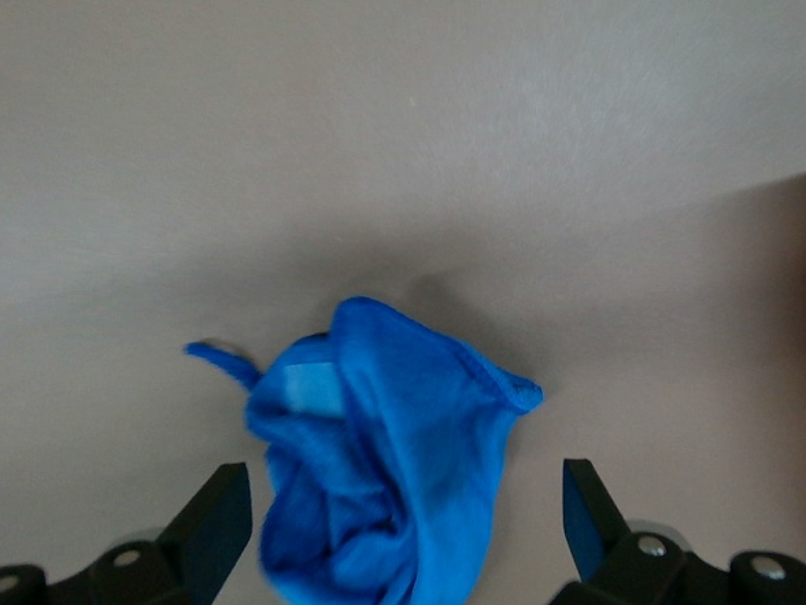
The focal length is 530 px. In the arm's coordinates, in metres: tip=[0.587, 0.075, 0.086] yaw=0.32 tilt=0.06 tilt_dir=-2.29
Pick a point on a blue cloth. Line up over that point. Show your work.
Blue cloth: at (385, 419)
Going straight down, the gripper lands at: (419, 412)
Offset right in the picture ≈ -0.012 m
Offset up in the picture ≈ -0.002 m
Picture right, in the arm's axes = (cos(yaw), sin(yaw)) = (cos(0.32), sin(0.32)) = (0.949, 0.315)
Picture up, in the arm's axes = (-sin(yaw), cos(yaw)) = (-0.315, 0.949)
Move = offset right × picture right + offset up × picture up = -0.012 × (0.949, 0.315) + (-0.002) × (-0.315, 0.949) = (-0.011, -0.006) m
Goal = tip + move = (0.587, 0.075) + (-0.011, -0.006) = (0.576, 0.069) m
Length of the move = √((-0.011)² + (-0.006)²) = 0.013 m
Already lined up (within 0.02 m)? 0.013 < 0.02, so yes
